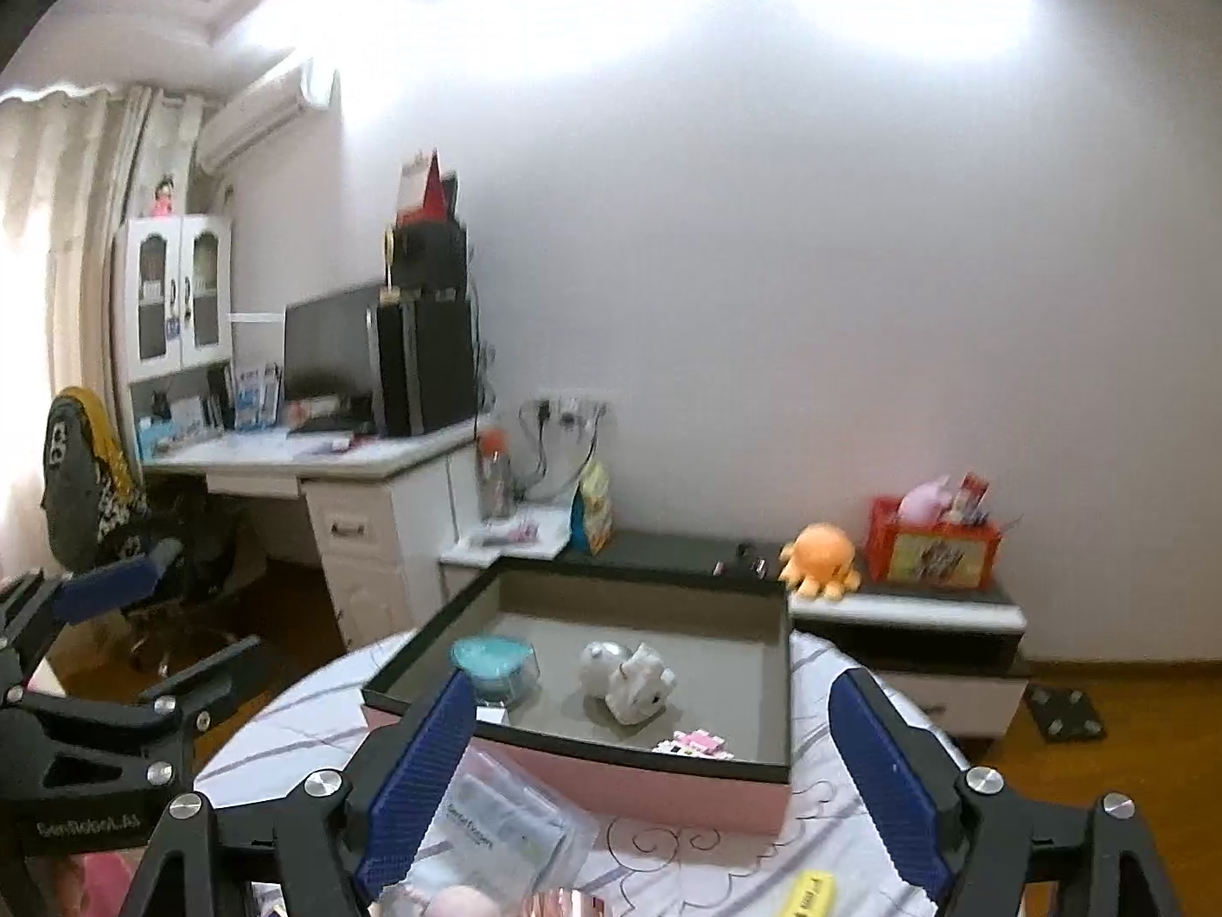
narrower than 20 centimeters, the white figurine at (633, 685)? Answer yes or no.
Yes.
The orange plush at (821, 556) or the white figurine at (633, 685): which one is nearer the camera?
The white figurine is closest.
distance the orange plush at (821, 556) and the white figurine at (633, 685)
Roughly 90 centimeters in a straight line.
